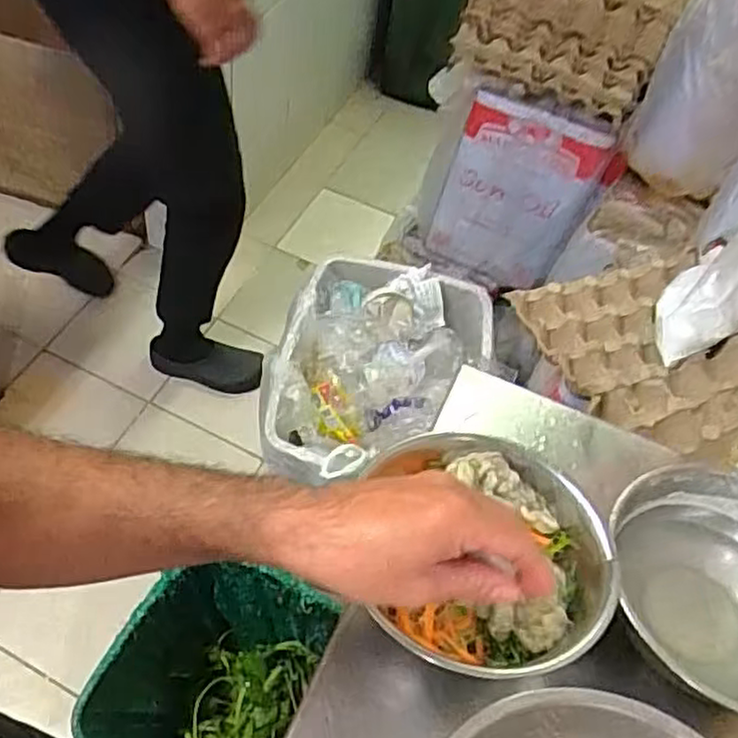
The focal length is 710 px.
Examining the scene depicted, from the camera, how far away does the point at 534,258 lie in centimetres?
134.8

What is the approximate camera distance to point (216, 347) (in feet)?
5.067

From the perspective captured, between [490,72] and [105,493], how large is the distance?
1.016 meters

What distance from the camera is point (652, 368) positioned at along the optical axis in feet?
2.653

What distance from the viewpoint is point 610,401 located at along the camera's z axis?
2.558ft

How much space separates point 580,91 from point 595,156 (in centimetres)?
10.0

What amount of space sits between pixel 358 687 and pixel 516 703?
0.123m

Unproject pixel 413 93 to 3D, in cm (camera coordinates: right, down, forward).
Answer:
(12.5, -89.6, 246.7)

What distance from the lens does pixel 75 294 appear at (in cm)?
159.6

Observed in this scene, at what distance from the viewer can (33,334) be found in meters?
1.639

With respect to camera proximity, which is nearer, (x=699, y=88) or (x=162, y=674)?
(x=162, y=674)

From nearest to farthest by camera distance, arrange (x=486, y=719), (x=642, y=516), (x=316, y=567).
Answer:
(x=316, y=567)
(x=486, y=719)
(x=642, y=516)

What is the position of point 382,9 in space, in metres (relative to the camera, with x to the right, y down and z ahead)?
(0.020, -1.058, 2.233)

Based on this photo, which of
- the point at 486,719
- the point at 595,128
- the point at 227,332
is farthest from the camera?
the point at 227,332

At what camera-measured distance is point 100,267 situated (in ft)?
5.274

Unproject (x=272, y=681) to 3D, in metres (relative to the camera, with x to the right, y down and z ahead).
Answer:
(-0.139, 0.449, 0.963)

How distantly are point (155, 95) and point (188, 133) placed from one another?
0.110 metres

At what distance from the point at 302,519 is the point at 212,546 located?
0.046m

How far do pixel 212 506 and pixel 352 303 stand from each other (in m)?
0.771

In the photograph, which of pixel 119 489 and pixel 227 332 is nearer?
pixel 119 489

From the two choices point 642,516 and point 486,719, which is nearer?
point 486,719

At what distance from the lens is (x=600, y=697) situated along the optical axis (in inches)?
16.00

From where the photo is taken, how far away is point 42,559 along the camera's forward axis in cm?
33.0
